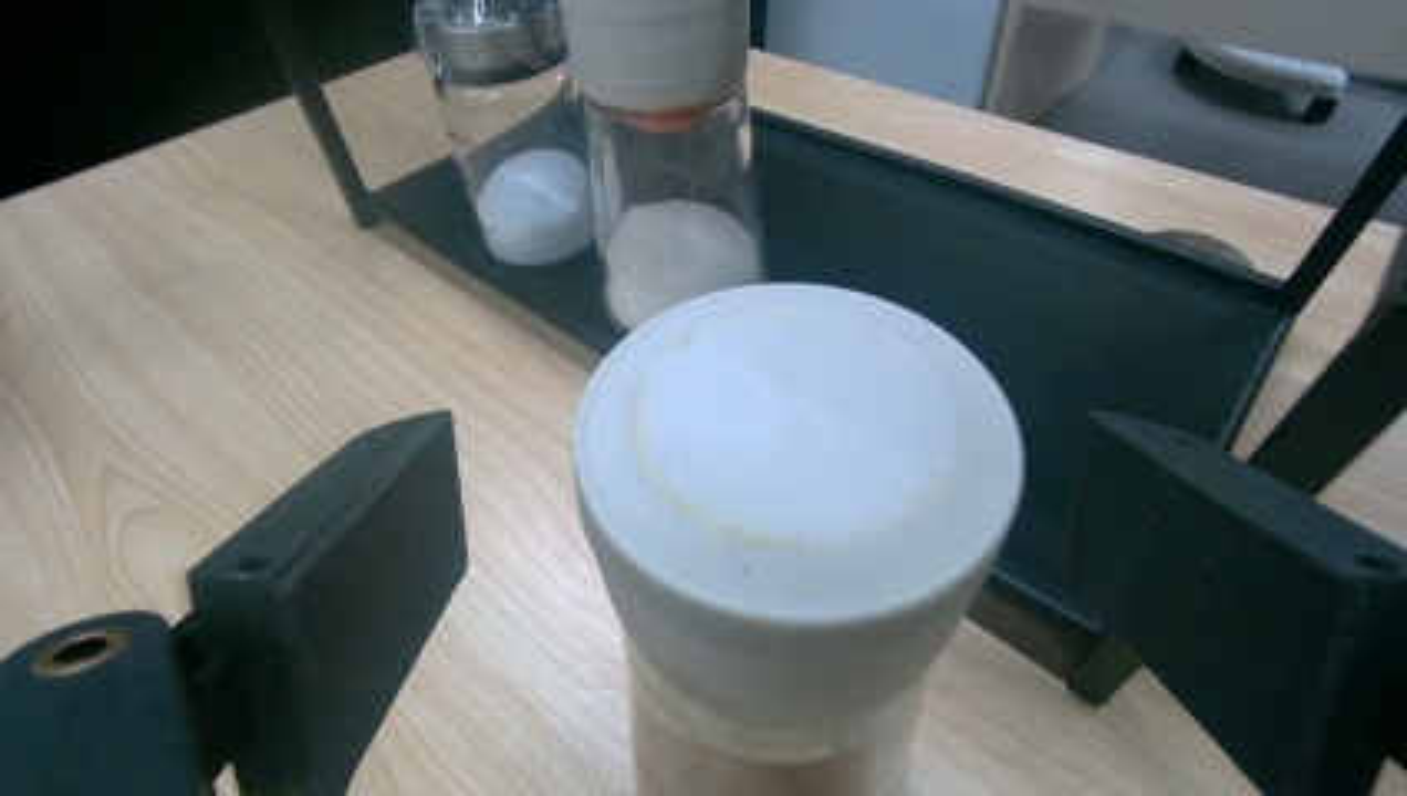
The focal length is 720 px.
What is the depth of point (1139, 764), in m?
0.20
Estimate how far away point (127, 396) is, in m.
0.32
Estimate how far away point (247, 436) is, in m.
0.30
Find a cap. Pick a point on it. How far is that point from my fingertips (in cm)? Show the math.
Where the fingertips would meet: pixel (760, 440), depth: about 11.2 cm
Cap: pixel (798, 456), depth: about 9.9 cm
Ahead = object depth - fingertip depth = 9.9 - 11.2 = -1.3 cm
Right of the fingertips: about 0.4 cm
Down from the fingertips: about 0.1 cm
Straight-line distance = sqrt(ahead^2 + right^2 + down^2) = sqrt((-1.3)^2 + 0.4^2 + 0.1^2) = 1.4 cm
